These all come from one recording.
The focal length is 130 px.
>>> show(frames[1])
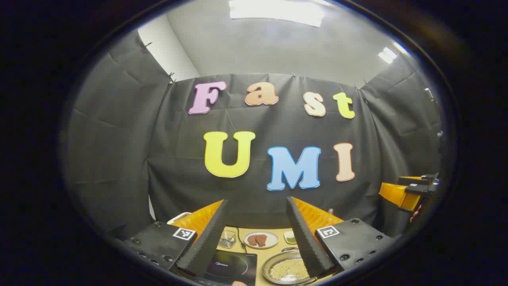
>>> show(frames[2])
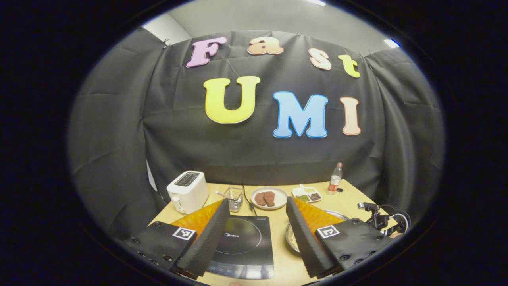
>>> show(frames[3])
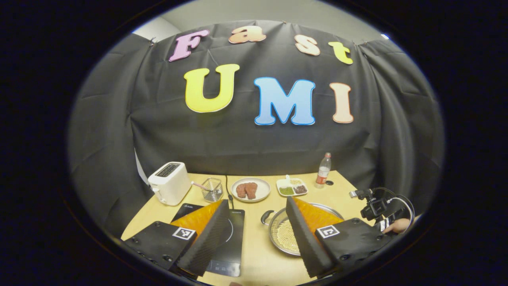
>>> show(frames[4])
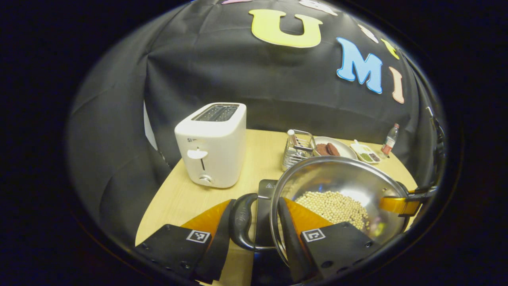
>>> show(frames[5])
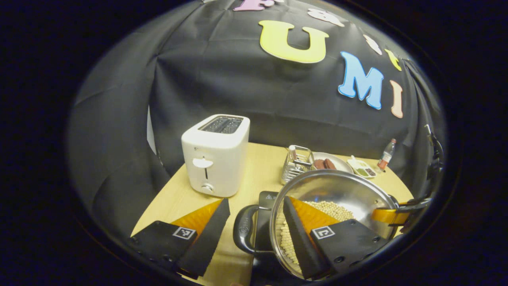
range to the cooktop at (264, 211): 22.9 cm.
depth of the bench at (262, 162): 48.9 cm.
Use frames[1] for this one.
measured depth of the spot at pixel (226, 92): 91.3 cm.
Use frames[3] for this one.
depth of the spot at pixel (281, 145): 76.8 cm.
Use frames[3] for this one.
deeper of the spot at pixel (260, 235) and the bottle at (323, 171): The bottle at (323, 171).
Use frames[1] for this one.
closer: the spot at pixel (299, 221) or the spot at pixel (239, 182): The spot at pixel (299, 221).
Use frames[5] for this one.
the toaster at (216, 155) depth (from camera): 23.3 cm.
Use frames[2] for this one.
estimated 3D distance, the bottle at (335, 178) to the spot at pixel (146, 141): 138.1 cm.
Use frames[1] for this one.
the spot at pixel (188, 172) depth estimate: 79.2 cm.
